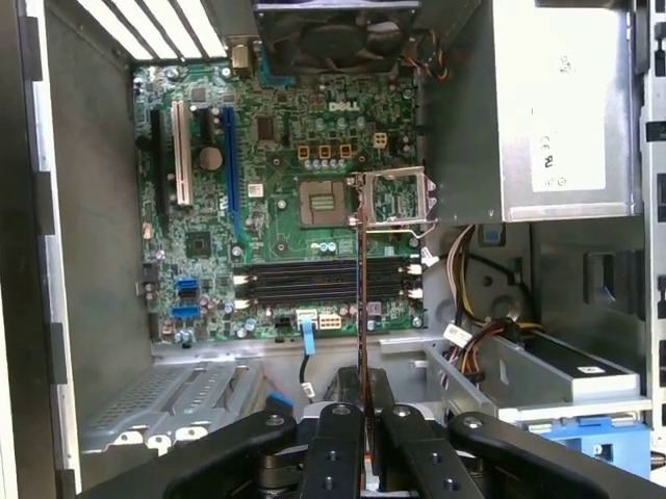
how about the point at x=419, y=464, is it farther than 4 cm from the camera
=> yes
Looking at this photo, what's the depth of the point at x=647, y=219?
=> Along the camera's viewing axis, the point at x=647, y=219 is 22.5 cm out.
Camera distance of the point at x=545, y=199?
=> From the lens, the point at x=545, y=199 is about 22.9 cm away.
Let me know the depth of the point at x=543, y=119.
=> The point at x=543, y=119 has a depth from the camera of 22.7 cm.
